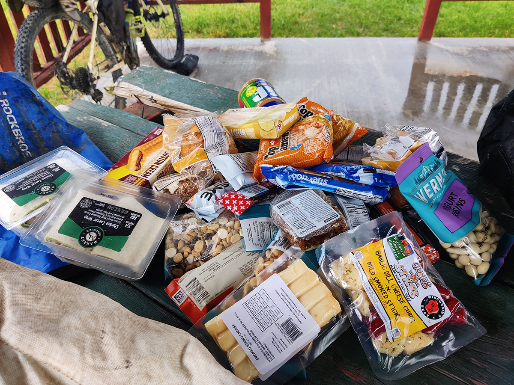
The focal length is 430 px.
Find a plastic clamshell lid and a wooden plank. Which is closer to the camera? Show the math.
Plastic clamshell lid: pixel (103, 225), depth ≈ 60.0 cm
Wooden plank: pixel (180, 89), depth ≈ 101.2 cm
Comparison: 60.0 < 101.2
Closer: plastic clamshell lid
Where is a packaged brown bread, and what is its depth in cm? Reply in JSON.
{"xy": [306, 217], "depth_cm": 58.9}
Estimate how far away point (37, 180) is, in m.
0.666
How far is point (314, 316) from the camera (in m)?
0.493
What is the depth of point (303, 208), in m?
0.605
